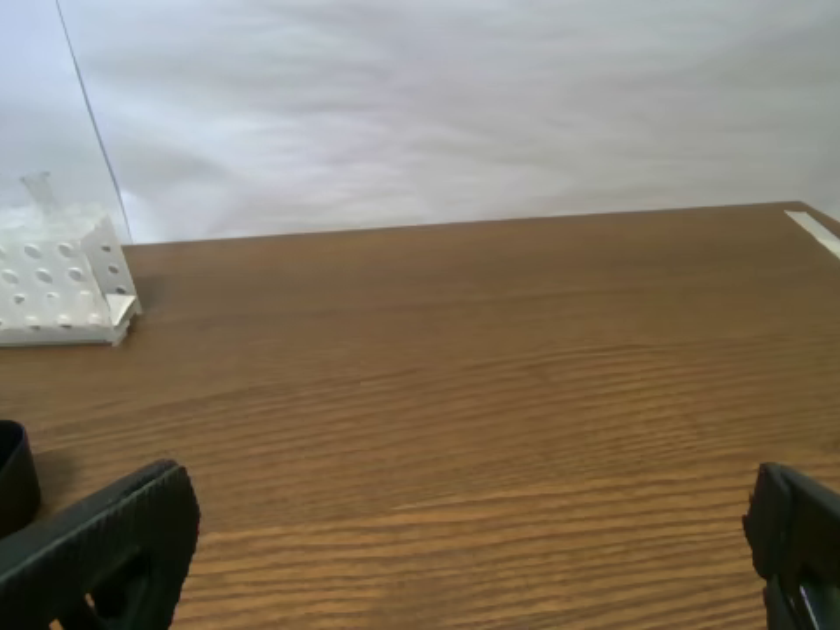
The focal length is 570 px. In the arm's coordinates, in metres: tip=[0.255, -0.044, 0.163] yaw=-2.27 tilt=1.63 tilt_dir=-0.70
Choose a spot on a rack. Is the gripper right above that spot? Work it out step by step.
Rack: pixel (18, 282)
Spot straight below the gripper: below the image
Offset right in the image ≈ -0.338 m
Offset up in the image ≈ 0.267 m
Image right, in the arm's axes = (cos(yaw), sin(yaw)) = (cos(-2.27), sin(-2.27)) = (-0.644, -0.765)
Image up, in the arm's axes = (-sin(yaw), cos(yaw)) = (0.765, -0.644)
Move = offset right * image right + offset up * image up = -0.338 * (-0.644, -0.765) + 0.267 * (0.765, -0.644) = (0.422, 0.087) m
New position = tip + move = (0.255, -0.044) + (0.422, 0.087) = (0.677, 0.043) m
Length of the move = sqrt(0.422^2 + 0.087^2) = 0.431 m
Lined up (within 0.02 m)? 0.431 >= 0.02, so no
